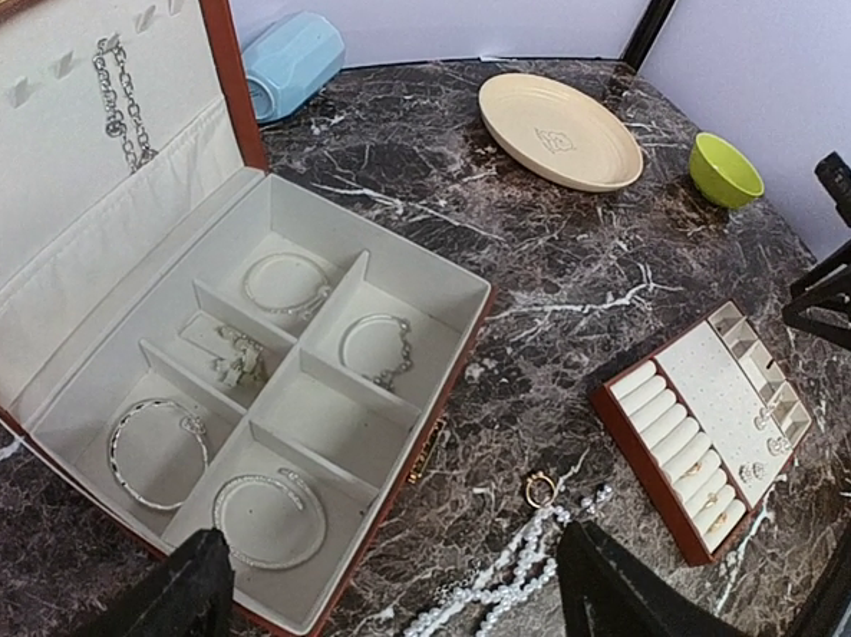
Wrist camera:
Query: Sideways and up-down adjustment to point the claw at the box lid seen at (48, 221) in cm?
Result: 16.8 left, 3.8 up
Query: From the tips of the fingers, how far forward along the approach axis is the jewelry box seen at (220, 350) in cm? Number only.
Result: 19.5
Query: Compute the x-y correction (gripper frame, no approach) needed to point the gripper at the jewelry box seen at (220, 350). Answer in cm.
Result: 10.8 left, 6.6 down
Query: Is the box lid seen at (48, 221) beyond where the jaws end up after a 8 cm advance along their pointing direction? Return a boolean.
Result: True
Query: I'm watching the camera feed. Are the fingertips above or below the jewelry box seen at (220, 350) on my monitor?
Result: Below
